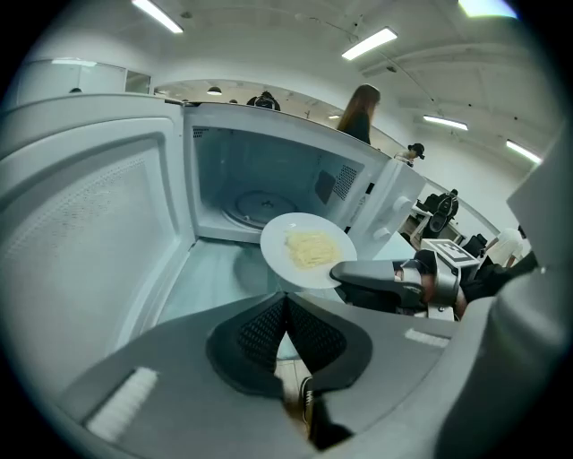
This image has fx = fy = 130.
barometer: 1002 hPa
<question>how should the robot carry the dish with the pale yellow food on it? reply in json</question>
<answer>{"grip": "hold firmly by the rim", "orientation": "keep it level so the food doesn't slide off", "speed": "slow and smooth"}</answer>
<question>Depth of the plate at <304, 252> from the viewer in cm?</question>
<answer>In camera coordinates, the plate at <304, 252> has a depth of 18.8 centimetres.</answer>
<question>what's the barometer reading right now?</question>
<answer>the barometer reads 1002 hPa.</answer>
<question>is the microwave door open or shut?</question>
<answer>wide open</answer>
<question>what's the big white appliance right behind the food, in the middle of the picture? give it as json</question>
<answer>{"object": "microwave"}</answer>
